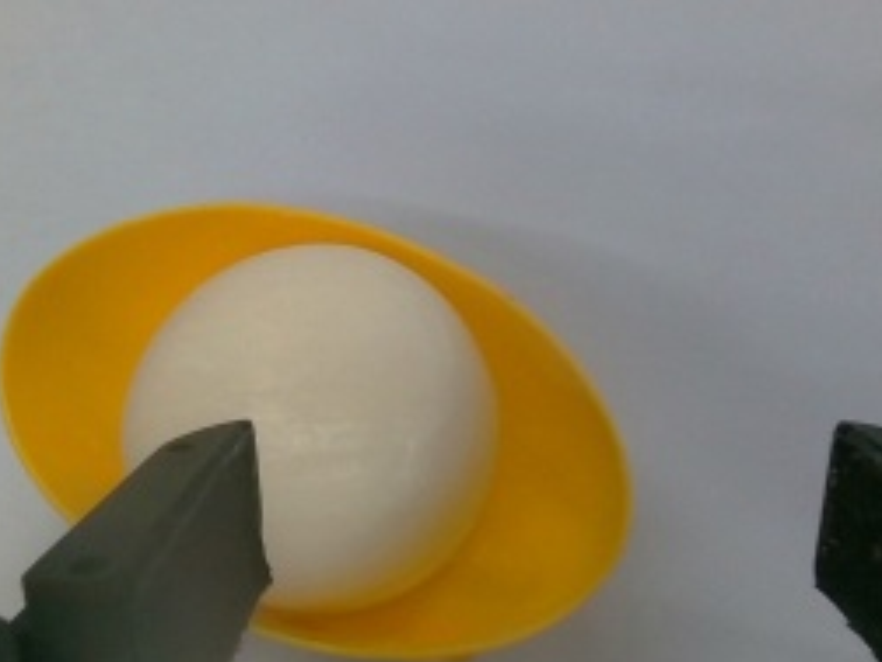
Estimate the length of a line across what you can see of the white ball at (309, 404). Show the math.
Physical size ≈ 6.9 cm
Endpoints: (197, 289), (453, 552)
Size in the image = √((453 − 197)² + (552 − 289)²) = 367 px
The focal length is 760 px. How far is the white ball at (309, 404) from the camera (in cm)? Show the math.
Depth = focal length × physical size ÷ size in the image = 760 × 6.9 ÷ 367 = 14.3 cm
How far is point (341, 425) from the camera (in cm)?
12.5
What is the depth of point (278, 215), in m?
0.16
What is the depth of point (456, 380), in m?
0.13
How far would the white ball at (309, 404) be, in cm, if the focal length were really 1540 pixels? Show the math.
Depth = focal length × physical size ÷ size in the image = 1540 × 6.9 ÷ 367 = 29.0 cm
